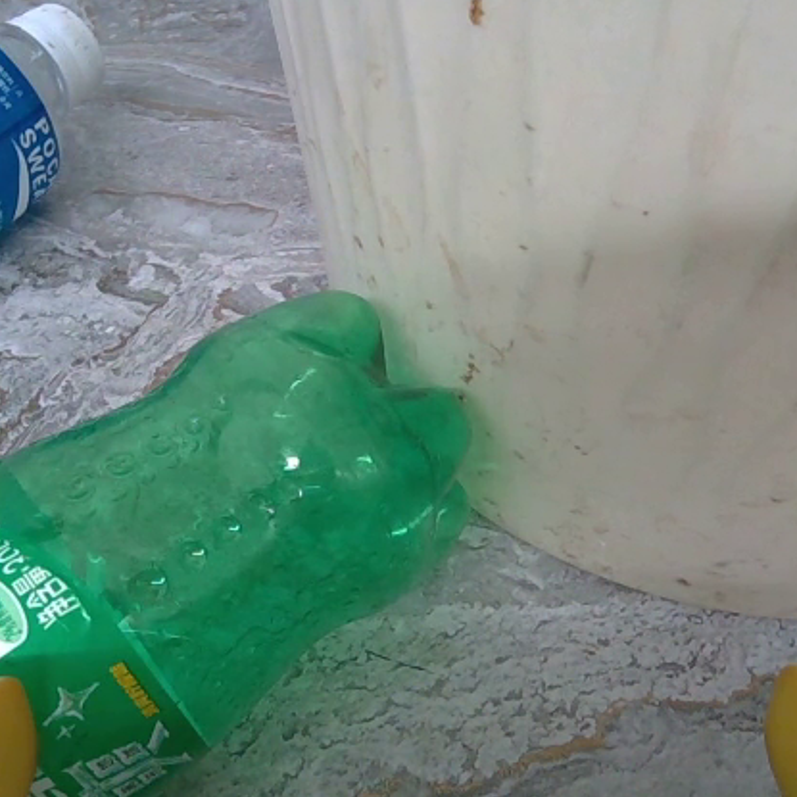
the depth move for the bottle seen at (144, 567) to reach the white screw cap seen at (54, 25), relative to the camera, is farther
In image terms, the vertical direction the white screw cap seen at (54, 25) must move to reach the bottle is down.
To be horizontally centred in the photo, the bottle would need to move right.
To be horizontally centred in the photo, the white screw cap seen at (54, 25) would need to move right.
